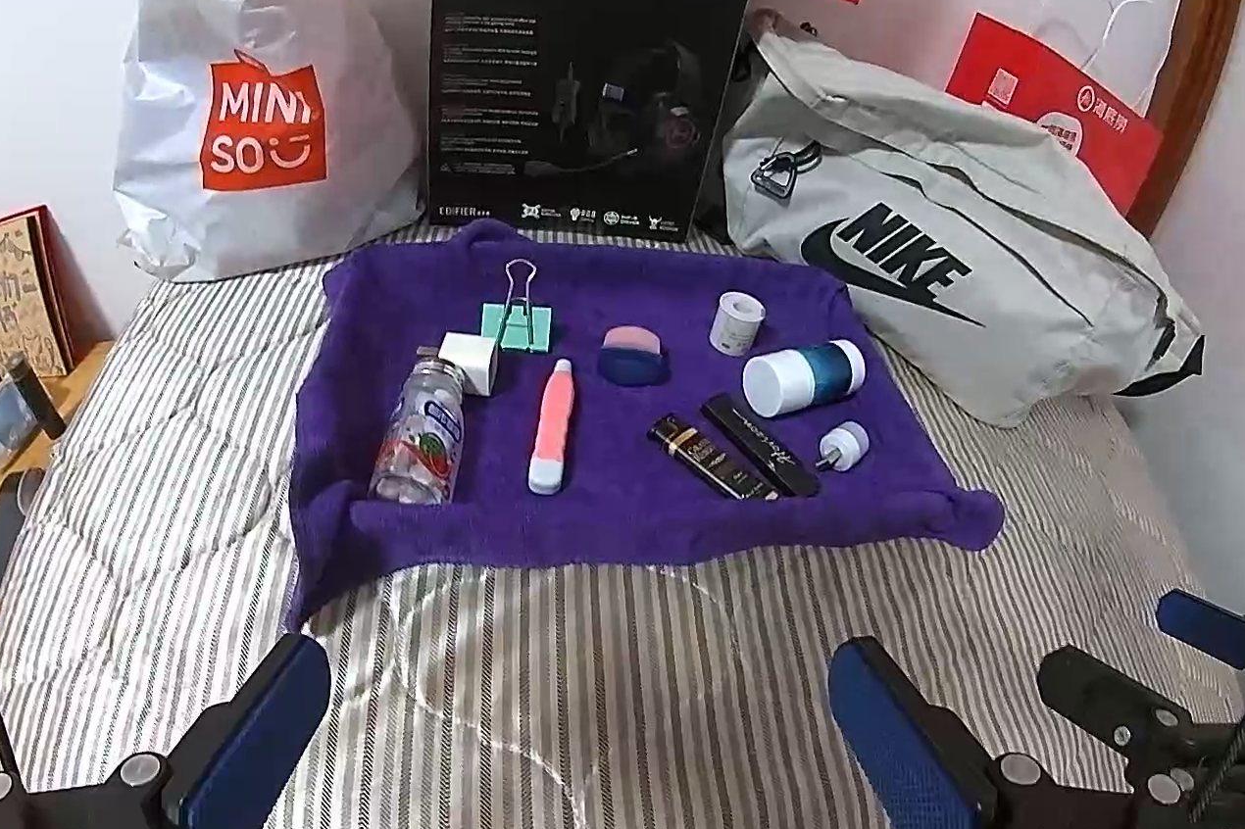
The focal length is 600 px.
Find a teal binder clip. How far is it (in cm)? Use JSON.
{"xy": [521, 325], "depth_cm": 34.8}
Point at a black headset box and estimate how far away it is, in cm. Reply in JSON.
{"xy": [580, 65], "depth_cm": 34.2}
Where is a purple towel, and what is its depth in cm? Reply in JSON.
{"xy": [624, 507], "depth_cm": 25.6}
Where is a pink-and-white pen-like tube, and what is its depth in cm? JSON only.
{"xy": [548, 458], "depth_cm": 29.3}
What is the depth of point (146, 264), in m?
0.35
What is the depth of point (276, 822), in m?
0.19
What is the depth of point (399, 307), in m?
0.36
